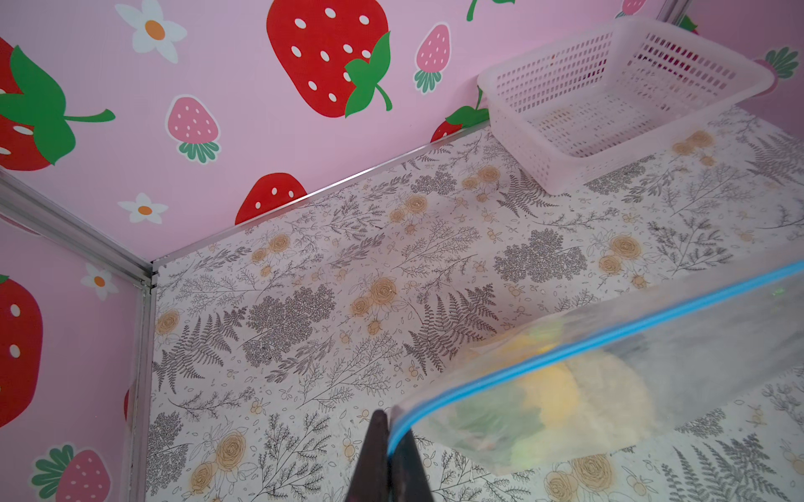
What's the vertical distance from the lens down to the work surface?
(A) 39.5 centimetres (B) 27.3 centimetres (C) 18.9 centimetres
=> (A)
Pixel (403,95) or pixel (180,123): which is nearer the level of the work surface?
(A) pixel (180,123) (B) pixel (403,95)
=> (B)
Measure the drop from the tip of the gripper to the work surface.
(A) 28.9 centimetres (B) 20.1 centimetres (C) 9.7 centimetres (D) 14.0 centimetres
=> (A)
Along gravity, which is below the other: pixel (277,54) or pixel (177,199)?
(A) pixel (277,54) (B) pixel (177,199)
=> (B)
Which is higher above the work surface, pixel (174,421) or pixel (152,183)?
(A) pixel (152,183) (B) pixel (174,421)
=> (A)
